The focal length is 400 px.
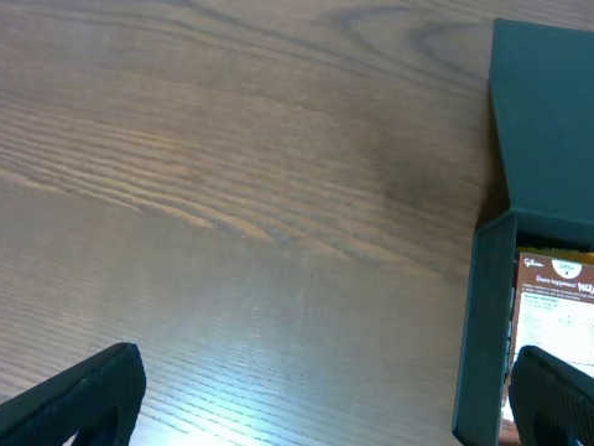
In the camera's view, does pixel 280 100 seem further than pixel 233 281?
Yes

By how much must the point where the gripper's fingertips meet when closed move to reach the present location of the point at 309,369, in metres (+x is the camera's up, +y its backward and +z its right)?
(-0.097, -0.263, 0.007)

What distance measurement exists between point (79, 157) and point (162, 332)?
20.0cm

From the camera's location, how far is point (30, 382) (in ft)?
1.241

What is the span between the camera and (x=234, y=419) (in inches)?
13.96

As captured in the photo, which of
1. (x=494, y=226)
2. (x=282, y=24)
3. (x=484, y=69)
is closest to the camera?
(x=494, y=226)

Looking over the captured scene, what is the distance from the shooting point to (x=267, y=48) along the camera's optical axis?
17.19 inches

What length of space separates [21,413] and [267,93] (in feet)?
1.300

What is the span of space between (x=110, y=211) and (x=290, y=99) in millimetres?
212

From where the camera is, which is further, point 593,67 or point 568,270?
point 593,67

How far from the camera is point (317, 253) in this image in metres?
0.381

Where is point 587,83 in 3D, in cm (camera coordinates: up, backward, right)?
(14.5, -39.4, 30.1)

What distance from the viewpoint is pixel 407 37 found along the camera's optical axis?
1.398 feet

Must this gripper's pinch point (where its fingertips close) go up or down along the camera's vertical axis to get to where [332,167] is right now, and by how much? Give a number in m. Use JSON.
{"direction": "up", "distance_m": 0.089}

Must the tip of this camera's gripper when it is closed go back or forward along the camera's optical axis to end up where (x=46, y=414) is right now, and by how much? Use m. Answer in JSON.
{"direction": "back", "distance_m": 0.028}

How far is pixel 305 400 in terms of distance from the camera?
353mm

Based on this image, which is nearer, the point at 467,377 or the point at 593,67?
the point at 467,377

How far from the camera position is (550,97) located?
38.4 centimetres

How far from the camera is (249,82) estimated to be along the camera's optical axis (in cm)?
42.9

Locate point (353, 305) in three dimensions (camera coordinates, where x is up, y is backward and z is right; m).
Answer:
(-0.076, -0.368, 0.052)

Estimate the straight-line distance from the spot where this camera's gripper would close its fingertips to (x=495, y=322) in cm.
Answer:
24.4

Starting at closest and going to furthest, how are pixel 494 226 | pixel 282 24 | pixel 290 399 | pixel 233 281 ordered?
pixel 494 226 < pixel 290 399 < pixel 233 281 < pixel 282 24

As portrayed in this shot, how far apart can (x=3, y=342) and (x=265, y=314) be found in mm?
246

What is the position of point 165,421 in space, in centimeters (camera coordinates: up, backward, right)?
(-17.5, -36.0, -11.5)

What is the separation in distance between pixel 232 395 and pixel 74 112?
33.3 centimetres

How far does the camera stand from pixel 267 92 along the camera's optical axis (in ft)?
1.394

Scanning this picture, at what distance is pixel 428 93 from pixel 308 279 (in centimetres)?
22.8
